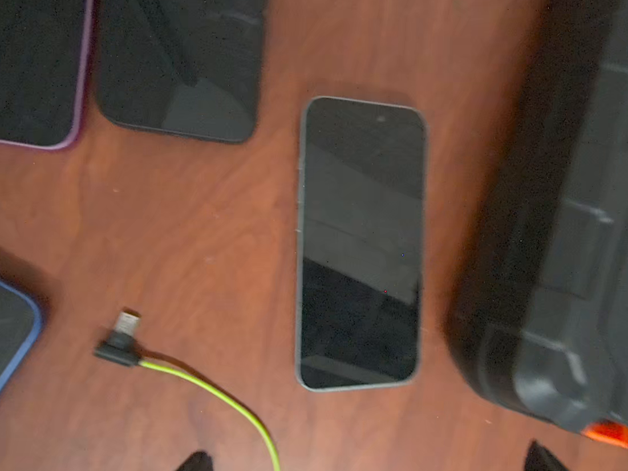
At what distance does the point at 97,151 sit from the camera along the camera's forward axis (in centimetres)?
20.4

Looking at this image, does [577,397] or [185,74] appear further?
[185,74]

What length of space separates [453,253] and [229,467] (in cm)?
16.9

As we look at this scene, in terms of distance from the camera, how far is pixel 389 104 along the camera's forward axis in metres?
0.220

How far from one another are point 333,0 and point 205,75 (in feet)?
0.278

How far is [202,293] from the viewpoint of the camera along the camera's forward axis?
0.209 meters

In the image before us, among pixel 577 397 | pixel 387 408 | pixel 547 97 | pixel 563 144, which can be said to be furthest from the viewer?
pixel 387 408

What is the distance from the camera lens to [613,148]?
0.160 meters

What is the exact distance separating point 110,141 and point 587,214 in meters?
0.228

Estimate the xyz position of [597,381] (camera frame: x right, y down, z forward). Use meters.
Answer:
(0.127, 0.061, 0.153)

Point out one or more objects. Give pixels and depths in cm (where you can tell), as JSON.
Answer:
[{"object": "yellow-green cord", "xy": [241, 410]}, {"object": "angled plug", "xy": [122, 344], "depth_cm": 19.9}, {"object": "grey-edged phone", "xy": [360, 246], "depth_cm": 21.7}, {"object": "table", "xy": [424, 9], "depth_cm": 23.1}]

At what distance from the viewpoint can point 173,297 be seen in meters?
0.207

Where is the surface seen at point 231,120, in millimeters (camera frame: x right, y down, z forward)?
(-40, -55, 206)

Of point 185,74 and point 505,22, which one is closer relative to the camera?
point 185,74

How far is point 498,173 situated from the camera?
0.766ft

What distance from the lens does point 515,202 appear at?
0.189m

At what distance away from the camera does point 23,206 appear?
199 millimetres

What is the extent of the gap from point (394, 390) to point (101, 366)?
0.154 metres
